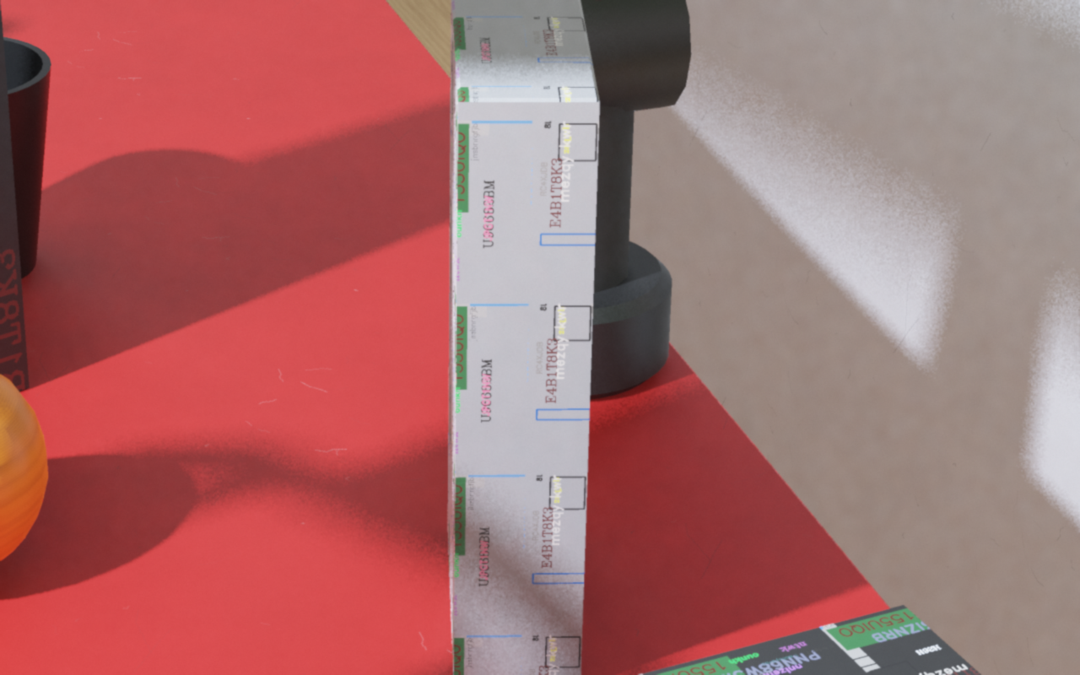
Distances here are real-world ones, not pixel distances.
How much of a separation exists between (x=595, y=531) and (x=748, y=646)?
0.441 ft

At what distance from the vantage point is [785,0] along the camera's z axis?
1.719m

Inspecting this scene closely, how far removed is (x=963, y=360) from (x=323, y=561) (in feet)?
2.562

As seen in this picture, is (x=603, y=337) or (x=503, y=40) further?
(x=603, y=337)

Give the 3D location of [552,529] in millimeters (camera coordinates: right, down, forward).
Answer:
(3, 53, 744)

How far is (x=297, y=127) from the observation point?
1.137m

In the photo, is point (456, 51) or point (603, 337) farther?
point (603, 337)

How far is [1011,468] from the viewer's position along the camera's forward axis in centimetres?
150.1

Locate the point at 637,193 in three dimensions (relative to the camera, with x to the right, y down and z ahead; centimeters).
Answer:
(7.4, -10.9, 203.4)

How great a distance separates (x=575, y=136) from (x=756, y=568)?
193 mm

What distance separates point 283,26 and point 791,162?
1.879 feet

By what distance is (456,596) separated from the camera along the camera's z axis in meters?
0.752

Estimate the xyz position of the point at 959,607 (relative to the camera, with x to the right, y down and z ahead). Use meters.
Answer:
(0.249, 0.160, 1.587)

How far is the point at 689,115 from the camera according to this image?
1.907 metres

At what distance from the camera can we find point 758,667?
0.709 m

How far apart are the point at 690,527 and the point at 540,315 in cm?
15.8

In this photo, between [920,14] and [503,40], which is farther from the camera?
[920,14]

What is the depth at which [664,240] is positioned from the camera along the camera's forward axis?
199.0 centimetres

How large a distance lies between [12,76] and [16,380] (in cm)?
14.3

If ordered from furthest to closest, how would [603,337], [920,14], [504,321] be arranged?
[920,14]
[603,337]
[504,321]

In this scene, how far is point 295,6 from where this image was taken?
127.2 centimetres

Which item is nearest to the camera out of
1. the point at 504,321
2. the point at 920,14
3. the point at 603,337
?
the point at 504,321

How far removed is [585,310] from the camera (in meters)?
0.713
